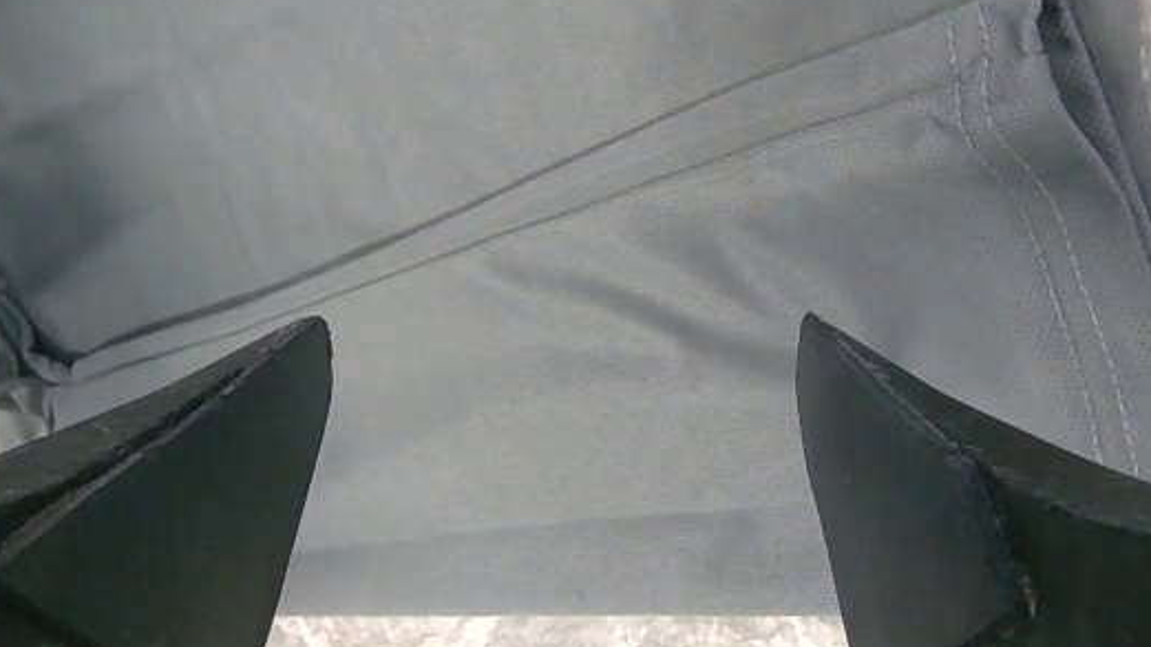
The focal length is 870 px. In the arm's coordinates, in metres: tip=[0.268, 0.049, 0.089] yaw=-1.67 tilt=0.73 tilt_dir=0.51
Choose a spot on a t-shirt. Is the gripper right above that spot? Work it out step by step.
T-shirt: pixel (531, 38)
Going straight down, the gripper lands at: (718, 221)
Gap right in the image ≈ -0.052 m
Gap up in the image ≈ 0.043 m
Image right, in the arm's axes = (cos(yaw), sin(yaw)) = (cos(-1.67), sin(-1.67)) = (-0.099, -0.995)
Image up, in the arm's axes = (-sin(yaw), cos(yaw)) = (0.995, -0.099)
Move = gap right · image right + gap up · image up = -0.052 · (-0.099, -0.995) + 0.043 · (0.995, -0.099) = (0.048, 0.047) m
Goal = tip + move = (0.268, 0.049) + (0.048, 0.047) = (0.316, 0.096) m
Length of the move = √(0.048² + 0.047²) = 0.067 m
Lined up (within 0.02 m)? 0.067 ≥ 0.02, so no
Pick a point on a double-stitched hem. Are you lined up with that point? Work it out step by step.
Double-stitched hem: pixel (1015, 149)
Going straight down, the gripper lands at: (718, 221)
Gap right in the image ≈ 0.065 m
Gap up in the image ≈ 0.025 m
Image right, in the arm's axes = (cos(yaw), sin(yaw)) = (cos(-1.67), sin(-1.67)) = (-0.099, -0.995)
Image up, in the arm's axes = (-sin(yaw), cos(yaw)) = (0.995, -0.099)
Move = gap right · image right + gap up · image up = 0.065 · (-0.099, -0.995) + 0.025 · (0.995, -0.099) = (0.018, -0.067) m
Goal = tip + move = (0.268, 0.049) + (0.018, -0.067) = (0.286, -0.018) m
Length of the move = √(0.018² + (-0.067)²) = 0.069 m
Lined up (within 0.02 m)? 0.069 ≥ 0.02, so no
